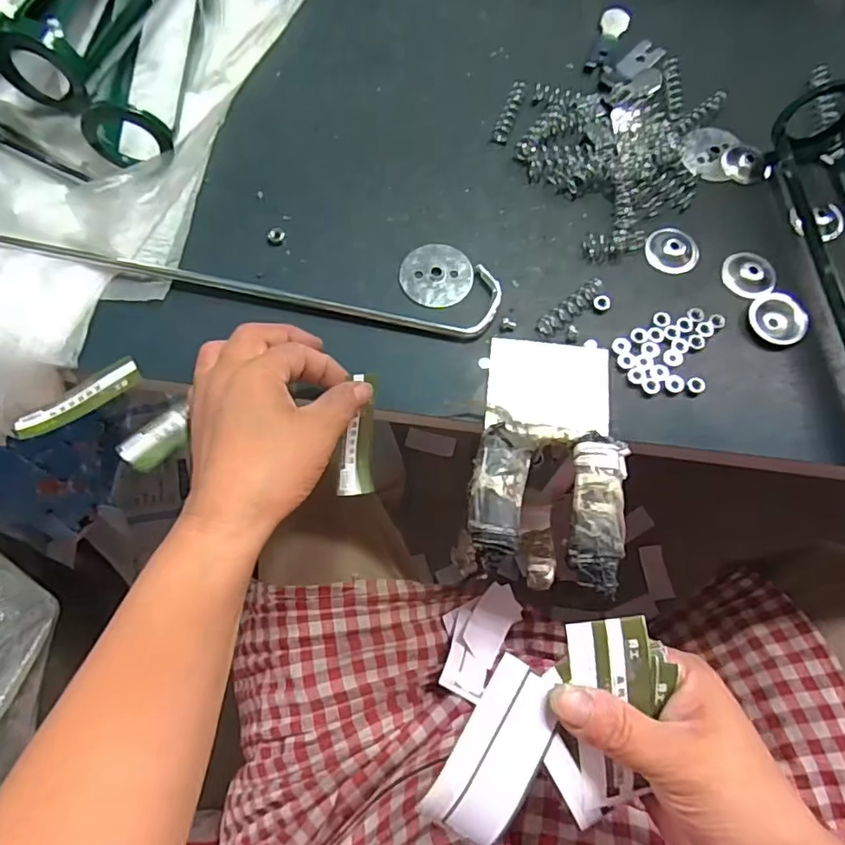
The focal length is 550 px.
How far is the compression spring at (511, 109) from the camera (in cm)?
39.2
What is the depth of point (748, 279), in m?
0.350
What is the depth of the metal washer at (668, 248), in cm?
35.8
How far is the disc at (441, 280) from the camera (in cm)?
35.4
